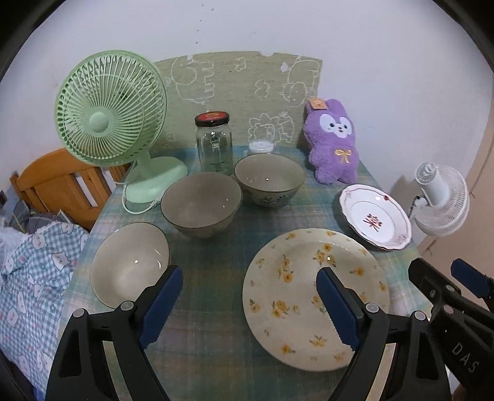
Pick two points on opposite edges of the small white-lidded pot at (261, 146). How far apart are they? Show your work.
Actual size ≈ 5.5 cm
Edge pixels: (248, 146), (274, 145)
Apparent size = √((274 − 248)² + (146 − 145)²) = 26 px
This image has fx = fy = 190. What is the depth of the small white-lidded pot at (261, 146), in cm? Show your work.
Distance from the camera = focal length × actual size / apparent size = 190 × 5.5 / 26 = 40.2 cm
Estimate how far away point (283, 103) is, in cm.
42.5
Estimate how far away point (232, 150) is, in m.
0.39
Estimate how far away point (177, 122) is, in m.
0.45
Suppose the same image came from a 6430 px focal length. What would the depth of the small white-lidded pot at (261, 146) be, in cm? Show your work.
Distance from the camera = focal length × actual size / apparent size = 6430 × 5.5 / 26 = 1360.2 cm
